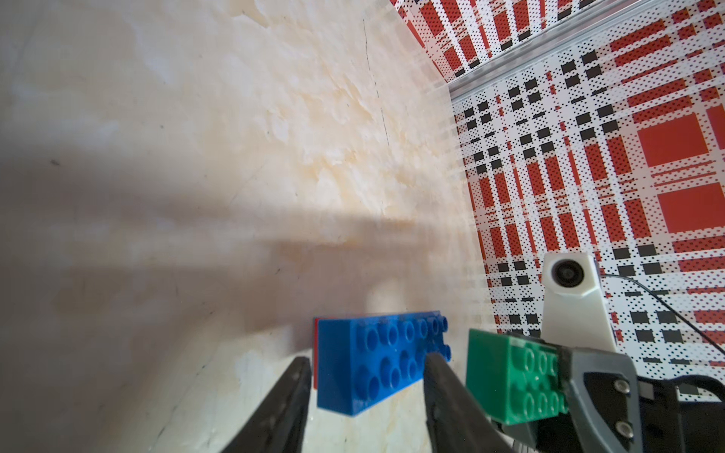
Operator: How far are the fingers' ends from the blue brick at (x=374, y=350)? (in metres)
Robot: roughly 0.011 m
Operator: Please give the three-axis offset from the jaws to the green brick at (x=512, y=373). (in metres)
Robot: right 0.064 m, down 0.018 m and forward 0.010 m
